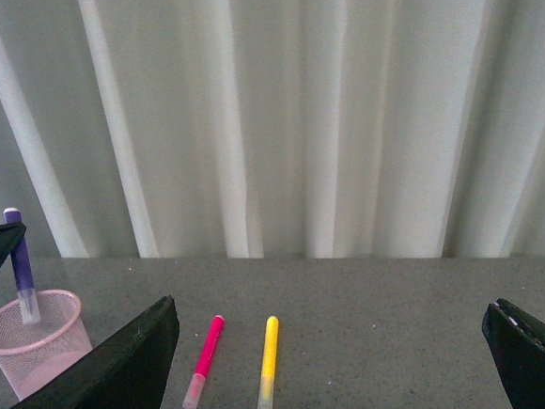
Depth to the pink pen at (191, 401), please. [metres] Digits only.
0.398
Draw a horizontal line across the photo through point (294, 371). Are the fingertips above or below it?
above
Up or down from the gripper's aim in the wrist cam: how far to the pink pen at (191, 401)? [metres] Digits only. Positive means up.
-0.293
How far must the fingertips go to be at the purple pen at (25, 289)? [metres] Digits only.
0.415
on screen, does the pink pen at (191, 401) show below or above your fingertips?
below
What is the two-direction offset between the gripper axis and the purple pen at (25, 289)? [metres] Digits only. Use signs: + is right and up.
(-0.293, -0.184)
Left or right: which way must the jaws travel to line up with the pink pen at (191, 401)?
left
